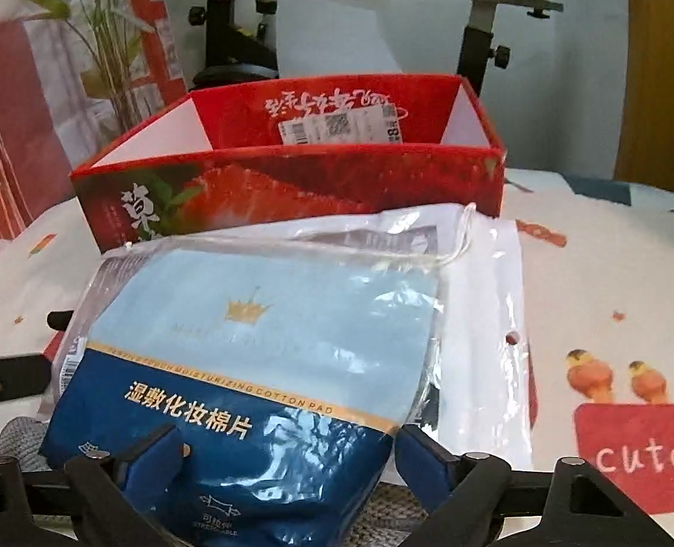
Operator: How far does the camera sit from pixel (613, 287) in centimetres? Leave out the unit.
Robot: 32.4
Operator: How far does the camera sit from pixel (554, 506) in centimetres? Leave out the unit.
Robot: 6.5
Operator: How far does the camera sit from pixel (646, 210) in centimetres? Leave out the unit.
Robot: 43.5
Operator: How far does the camera sit from pixel (476, 174) in centimetres? Leave out the unit.
Robot: 24.1
Operator: How far does the camera sit from pixel (412, 95) in centimetres? Leave out the unit.
Robot: 42.8
